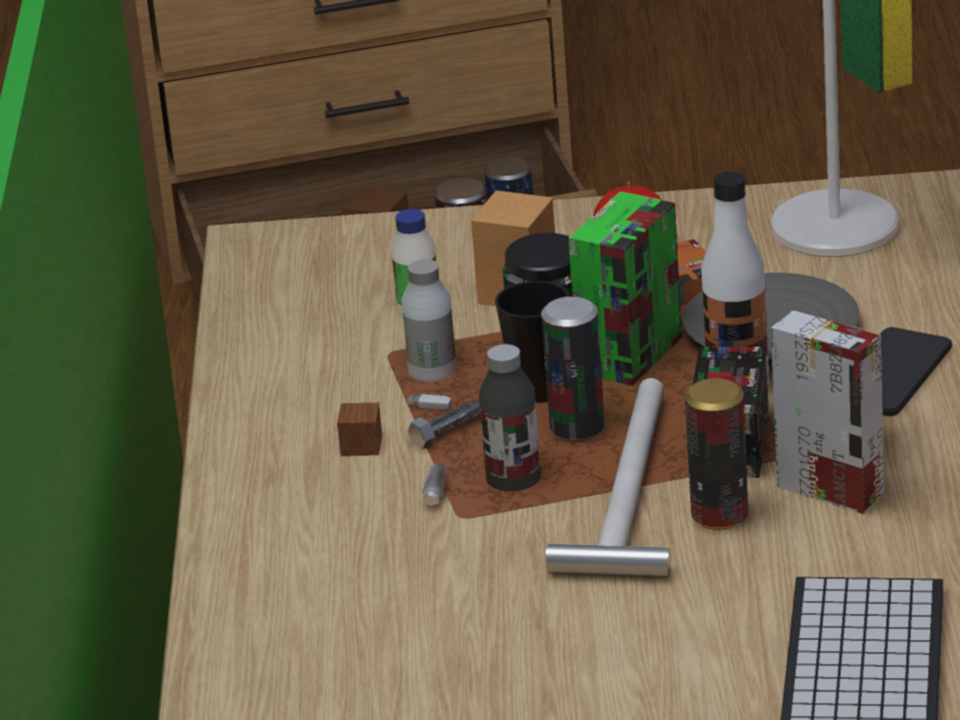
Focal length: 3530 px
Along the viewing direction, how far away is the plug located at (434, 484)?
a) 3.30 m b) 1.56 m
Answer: a)
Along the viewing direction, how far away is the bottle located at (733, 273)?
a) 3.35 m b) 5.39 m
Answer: a)
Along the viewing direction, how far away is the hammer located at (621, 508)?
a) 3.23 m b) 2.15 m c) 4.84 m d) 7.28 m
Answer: a)
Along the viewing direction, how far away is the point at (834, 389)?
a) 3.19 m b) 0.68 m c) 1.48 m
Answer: a)
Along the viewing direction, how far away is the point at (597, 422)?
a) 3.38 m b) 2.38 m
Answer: a)
